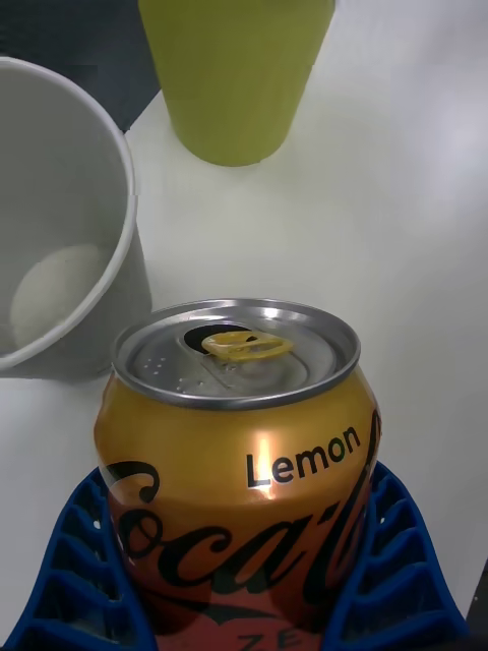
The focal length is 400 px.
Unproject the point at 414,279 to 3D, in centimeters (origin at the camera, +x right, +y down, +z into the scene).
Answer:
(20.8, -5.9, 48.3)

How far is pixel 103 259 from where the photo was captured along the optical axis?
1.498 ft

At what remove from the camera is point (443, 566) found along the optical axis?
0.408 metres

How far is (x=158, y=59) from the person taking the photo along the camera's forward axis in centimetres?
38.0

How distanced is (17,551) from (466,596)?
0.451 metres

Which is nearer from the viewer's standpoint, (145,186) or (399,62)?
(145,186)

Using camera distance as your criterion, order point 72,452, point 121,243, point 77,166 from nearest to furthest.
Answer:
point 121,243 < point 77,166 < point 72,452

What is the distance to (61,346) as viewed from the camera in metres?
0.223

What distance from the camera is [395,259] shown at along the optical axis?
48.8 cm

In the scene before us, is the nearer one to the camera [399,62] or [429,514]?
[429,514]

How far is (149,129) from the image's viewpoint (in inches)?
20.19

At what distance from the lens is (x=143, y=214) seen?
0.483 meters

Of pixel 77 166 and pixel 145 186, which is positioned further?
pixel 145 186

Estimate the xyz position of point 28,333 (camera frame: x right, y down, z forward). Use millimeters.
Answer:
(-233, 6, 433)

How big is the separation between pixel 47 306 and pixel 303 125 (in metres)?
0.396

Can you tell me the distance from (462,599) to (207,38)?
576 mm

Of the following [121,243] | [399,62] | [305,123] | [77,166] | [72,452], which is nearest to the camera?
[121,243]

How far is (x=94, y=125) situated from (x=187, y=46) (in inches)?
5.34

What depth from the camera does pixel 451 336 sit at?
46.8cm

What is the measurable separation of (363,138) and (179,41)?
294 millimetres

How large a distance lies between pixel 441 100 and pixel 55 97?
0.525 m

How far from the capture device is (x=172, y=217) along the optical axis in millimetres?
484

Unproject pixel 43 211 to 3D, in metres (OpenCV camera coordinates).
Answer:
(-0.200, -0.117, 0.398)
